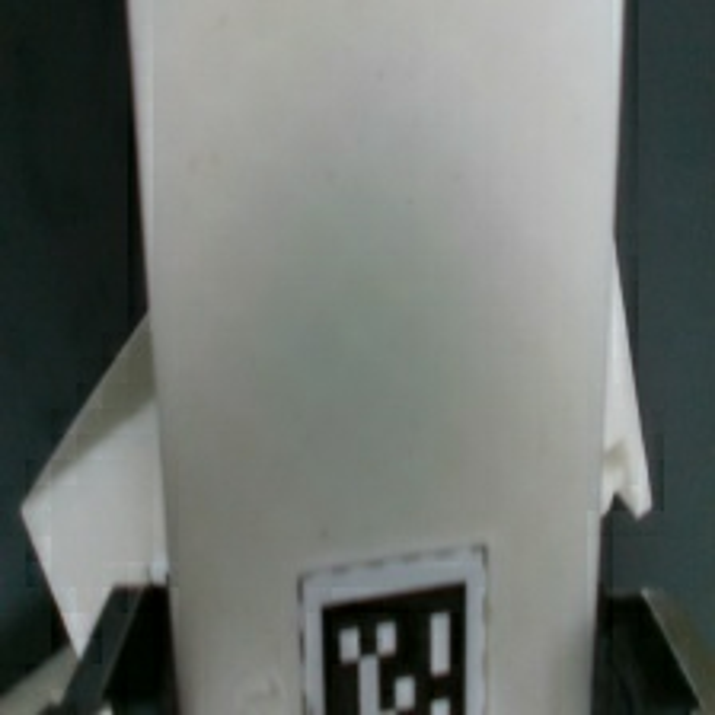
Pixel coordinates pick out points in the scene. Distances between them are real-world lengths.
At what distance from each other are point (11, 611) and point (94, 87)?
14.5cm

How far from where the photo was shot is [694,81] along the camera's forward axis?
243mm

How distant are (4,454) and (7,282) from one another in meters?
0.045

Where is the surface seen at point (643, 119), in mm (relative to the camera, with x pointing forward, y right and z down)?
(243, 135, -63)

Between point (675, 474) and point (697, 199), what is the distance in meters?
0.081

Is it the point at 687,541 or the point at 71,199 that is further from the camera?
the point at 687,541

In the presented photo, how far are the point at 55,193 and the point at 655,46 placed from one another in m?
0.273

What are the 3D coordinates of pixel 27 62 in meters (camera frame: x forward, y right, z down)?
(0.207, -0.137, -0.067)

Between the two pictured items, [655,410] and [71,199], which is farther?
[655,410]

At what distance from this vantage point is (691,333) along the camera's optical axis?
0.853 feet

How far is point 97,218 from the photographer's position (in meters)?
0.218

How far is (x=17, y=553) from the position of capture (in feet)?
0.771

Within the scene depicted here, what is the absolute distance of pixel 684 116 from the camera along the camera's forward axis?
24.5 centimetres

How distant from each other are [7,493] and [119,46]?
125 mm

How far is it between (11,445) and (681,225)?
0.324 meters

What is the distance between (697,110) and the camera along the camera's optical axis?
24.6cm

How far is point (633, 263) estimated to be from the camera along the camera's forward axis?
0.251 metres

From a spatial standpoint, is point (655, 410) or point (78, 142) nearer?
point (78, 142)

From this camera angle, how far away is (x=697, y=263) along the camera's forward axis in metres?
0.256

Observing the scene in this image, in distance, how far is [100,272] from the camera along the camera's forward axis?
22.2 cm

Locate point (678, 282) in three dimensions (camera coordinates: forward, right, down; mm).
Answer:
(256, 160, -20)
